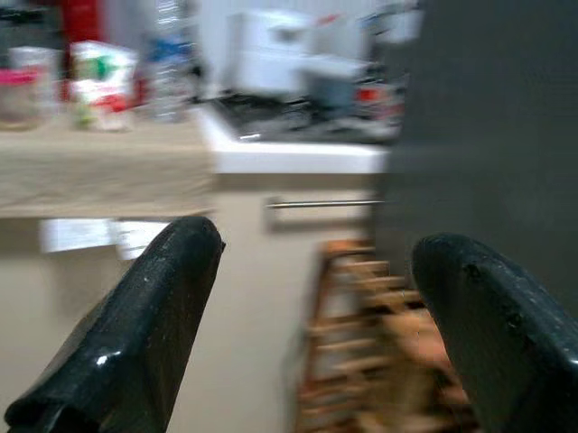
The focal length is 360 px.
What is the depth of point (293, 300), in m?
0.638
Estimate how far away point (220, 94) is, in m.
0.882
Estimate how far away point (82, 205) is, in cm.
44.5
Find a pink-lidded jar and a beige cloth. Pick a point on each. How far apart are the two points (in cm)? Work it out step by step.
Pink-lidded jar: pixel (19, 95), depth ≈ 44.1 cm
Beige cloth: pixel (60, 171), depth ≈ 42.8 cm
Offset in the image plane ≈ 11.1 cm
Depth offset = 44.1 − 42.8 = 1.3 cm
Distance = √(offset in the image plane² + depth offset²) = √(11.1² + 1.3²) = 11.2 cm
